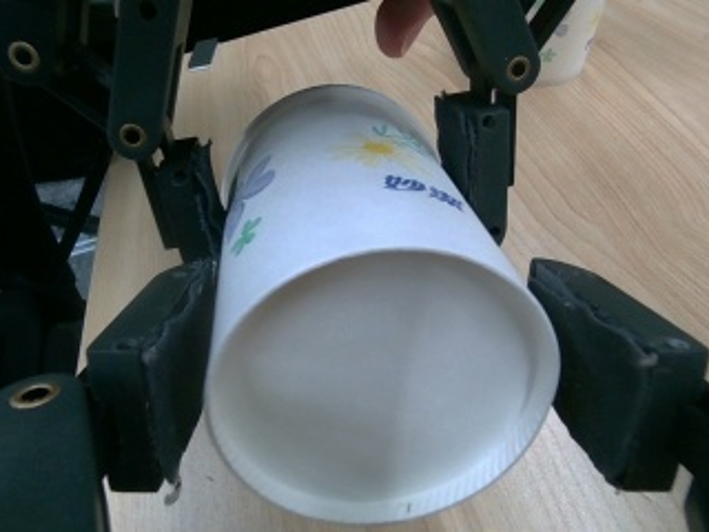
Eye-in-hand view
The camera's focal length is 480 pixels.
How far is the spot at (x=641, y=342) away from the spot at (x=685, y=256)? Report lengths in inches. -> around 7.2 in
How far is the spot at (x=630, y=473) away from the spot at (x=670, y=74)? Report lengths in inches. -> around 12.3 in
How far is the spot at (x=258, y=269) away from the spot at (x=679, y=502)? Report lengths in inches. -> around 6.5 in
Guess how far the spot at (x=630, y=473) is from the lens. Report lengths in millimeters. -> around 70 mm
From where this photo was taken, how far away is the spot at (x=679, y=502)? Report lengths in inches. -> around 6.2 in
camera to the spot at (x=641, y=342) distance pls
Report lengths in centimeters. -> around 6.6 cm
